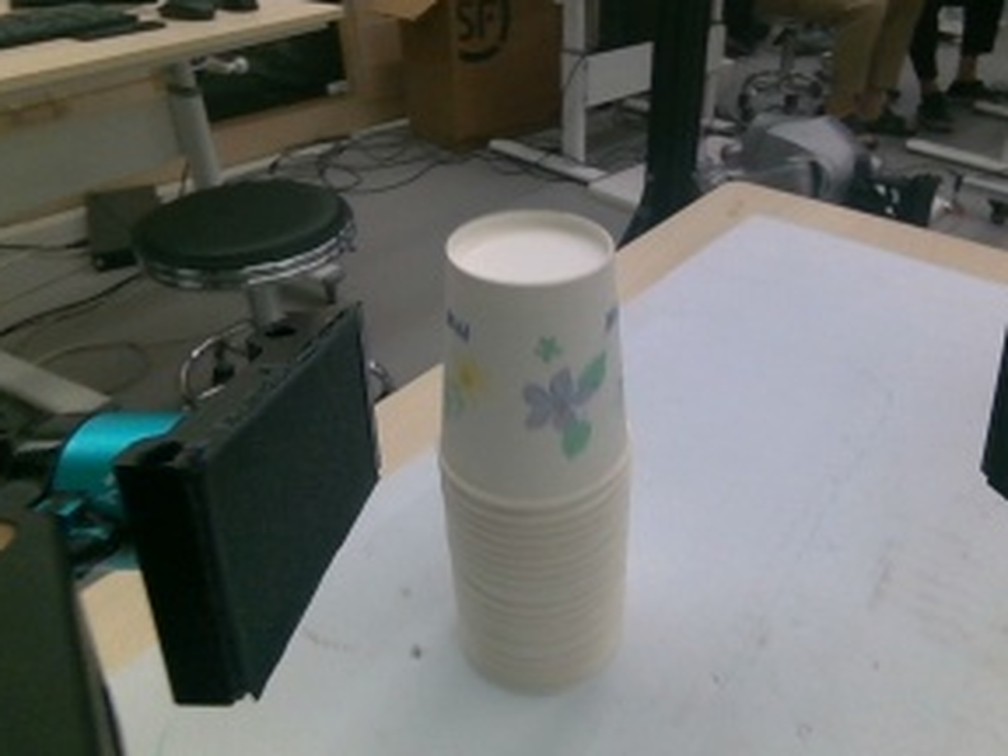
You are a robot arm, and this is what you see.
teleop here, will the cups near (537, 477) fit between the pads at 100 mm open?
Yep.
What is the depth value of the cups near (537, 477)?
250 mm.
